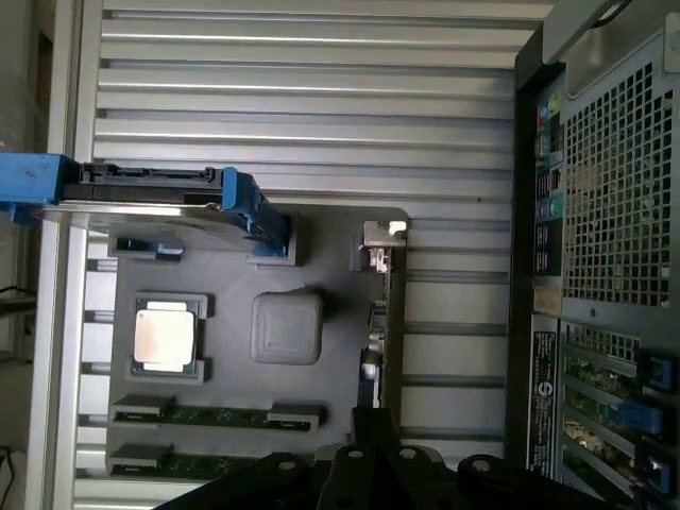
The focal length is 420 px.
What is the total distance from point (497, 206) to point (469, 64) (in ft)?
0.38

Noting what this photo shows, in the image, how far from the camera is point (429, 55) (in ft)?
1.08

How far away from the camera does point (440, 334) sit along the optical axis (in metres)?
0.32

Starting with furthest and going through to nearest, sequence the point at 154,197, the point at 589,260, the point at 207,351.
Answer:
the point at 207,351 → the point at 589,260 → the point at 154,197

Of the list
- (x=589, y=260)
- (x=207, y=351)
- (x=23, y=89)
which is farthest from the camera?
(x=23, y=89)

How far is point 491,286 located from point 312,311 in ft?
0.64

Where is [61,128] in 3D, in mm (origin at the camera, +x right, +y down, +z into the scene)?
(-223, -106, 331)

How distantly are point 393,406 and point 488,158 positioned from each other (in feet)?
0.67

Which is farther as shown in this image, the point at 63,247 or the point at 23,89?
the point at 23,89

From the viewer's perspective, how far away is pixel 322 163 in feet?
1.07

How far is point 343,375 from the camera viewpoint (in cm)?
31.1

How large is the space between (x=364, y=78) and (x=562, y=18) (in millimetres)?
139

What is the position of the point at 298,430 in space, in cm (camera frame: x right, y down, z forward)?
(-2.8, 11.7, 28.5)

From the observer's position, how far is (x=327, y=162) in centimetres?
32.6

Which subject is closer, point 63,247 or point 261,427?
point 261,427

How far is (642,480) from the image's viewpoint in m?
0.18

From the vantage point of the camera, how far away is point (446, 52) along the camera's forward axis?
32.8 centimetres

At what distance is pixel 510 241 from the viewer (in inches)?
12.61

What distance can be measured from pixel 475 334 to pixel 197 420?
212 mm

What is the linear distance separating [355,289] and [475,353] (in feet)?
0.34

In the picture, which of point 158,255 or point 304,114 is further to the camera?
point 304,114

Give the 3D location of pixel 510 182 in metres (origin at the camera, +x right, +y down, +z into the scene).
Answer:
(0.133, -0.060, 0.323)

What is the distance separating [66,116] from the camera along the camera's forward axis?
33.3 cm
